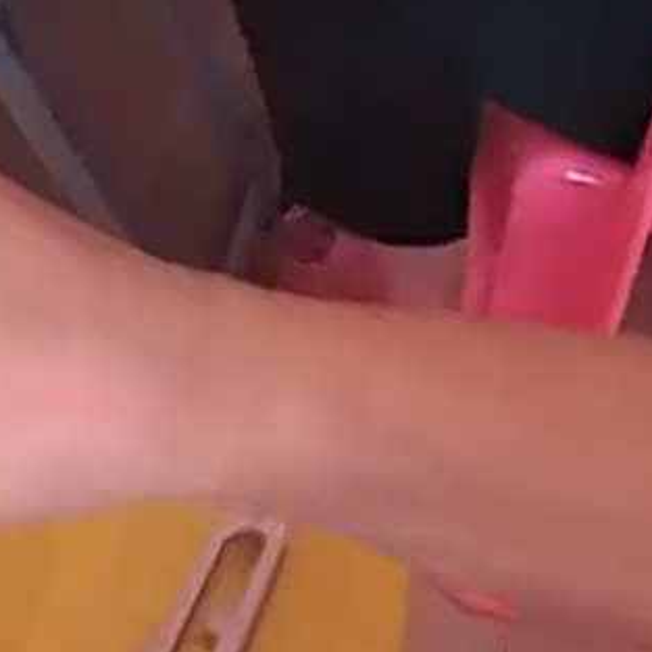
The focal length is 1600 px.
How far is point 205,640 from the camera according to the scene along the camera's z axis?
0.409 meters

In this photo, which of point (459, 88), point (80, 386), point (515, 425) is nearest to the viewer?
point (80, 386)

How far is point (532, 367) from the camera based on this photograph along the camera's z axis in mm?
292

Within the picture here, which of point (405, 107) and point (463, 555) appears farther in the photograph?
point (405, 107)

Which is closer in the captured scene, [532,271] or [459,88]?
[459,88]

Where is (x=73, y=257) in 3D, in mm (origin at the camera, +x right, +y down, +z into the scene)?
(-42, -11, 263)

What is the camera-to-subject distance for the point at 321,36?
2.895ft

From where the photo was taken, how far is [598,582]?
0.308 meters

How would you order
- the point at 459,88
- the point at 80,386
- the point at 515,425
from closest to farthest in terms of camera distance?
the point at 80,386 → the point at 515,425 → the point at 459,88

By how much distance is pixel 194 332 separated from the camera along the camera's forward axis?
266 mm

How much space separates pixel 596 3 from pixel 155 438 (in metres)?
0.590

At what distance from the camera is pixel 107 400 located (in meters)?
0.260

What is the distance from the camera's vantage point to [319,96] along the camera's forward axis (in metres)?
0.921

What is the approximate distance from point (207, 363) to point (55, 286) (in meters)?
0.028

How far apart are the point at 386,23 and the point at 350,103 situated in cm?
7.1

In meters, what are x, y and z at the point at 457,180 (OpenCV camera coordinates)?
(0.077, -0.086, 0.944)

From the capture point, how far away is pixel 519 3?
81.4cm

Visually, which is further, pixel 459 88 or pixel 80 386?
pixel 459 88

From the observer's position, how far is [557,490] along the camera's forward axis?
29.6cm

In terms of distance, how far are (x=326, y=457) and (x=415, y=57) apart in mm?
622

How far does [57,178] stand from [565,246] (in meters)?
0.345

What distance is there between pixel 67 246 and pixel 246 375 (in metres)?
0.037

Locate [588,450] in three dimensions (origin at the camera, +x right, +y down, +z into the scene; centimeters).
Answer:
(4.8, 2.3, 29.6)
